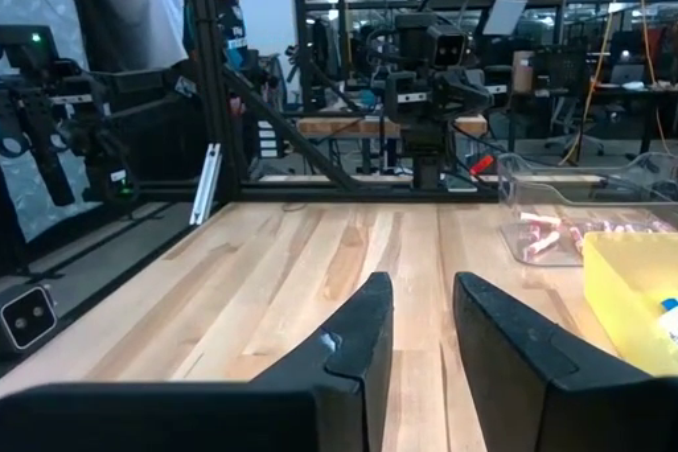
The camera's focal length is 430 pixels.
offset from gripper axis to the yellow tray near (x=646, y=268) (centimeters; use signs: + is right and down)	26, 15
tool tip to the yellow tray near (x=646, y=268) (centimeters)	43
